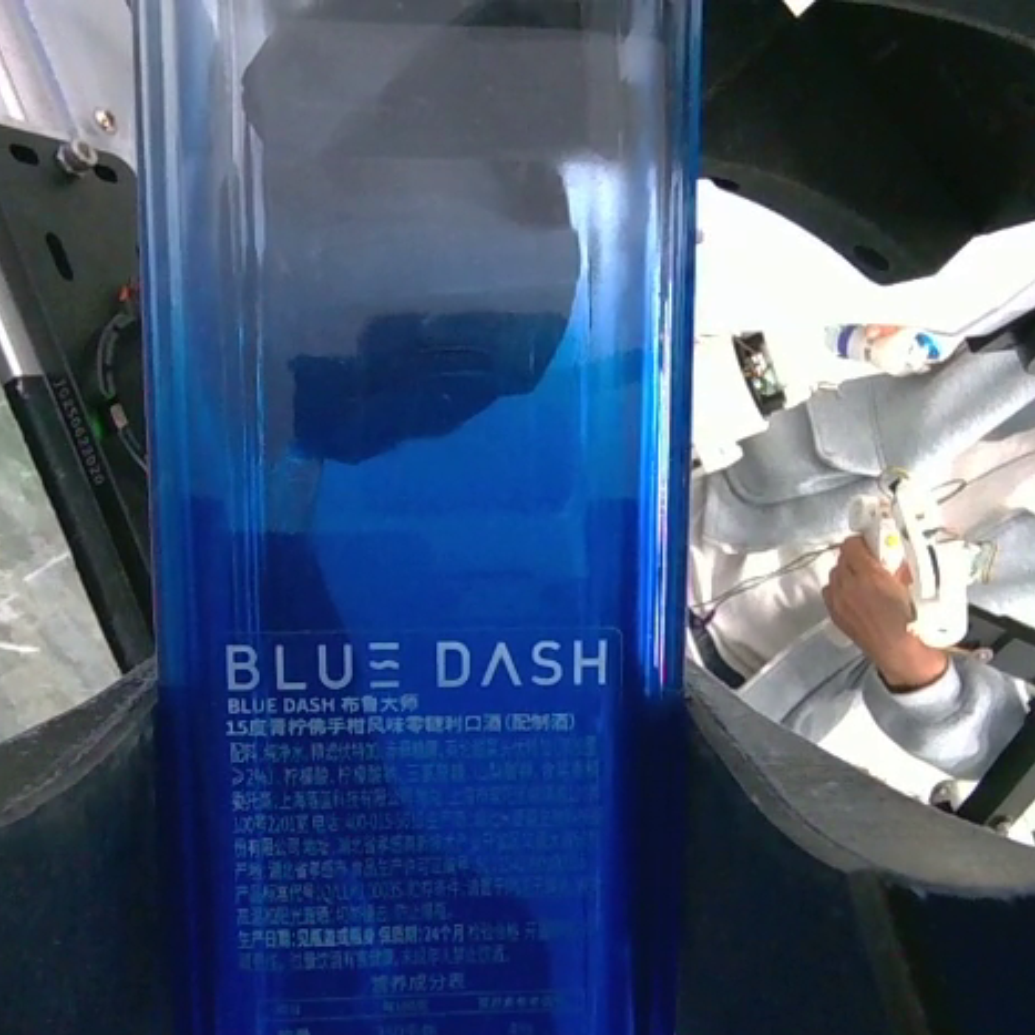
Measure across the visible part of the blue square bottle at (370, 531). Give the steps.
Actual size ≈ 5.5 cm
Endpoints: (156, 531), (683, 531)
Size in pixels = 683 − 156 = 527 px
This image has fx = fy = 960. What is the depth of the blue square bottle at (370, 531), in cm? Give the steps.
Distance = focal length × actual size ÷ size in pixels = 960 × 5.5 ÷ 527 = 10.0 cm
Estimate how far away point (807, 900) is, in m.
0.067
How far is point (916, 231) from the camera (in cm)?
15.9
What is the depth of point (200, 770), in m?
0.101
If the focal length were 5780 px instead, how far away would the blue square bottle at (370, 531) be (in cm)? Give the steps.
Distance = focal length × actual size ÷ size in pixels = 5780 × 5.5 ÷ 527 = 60.3 cm
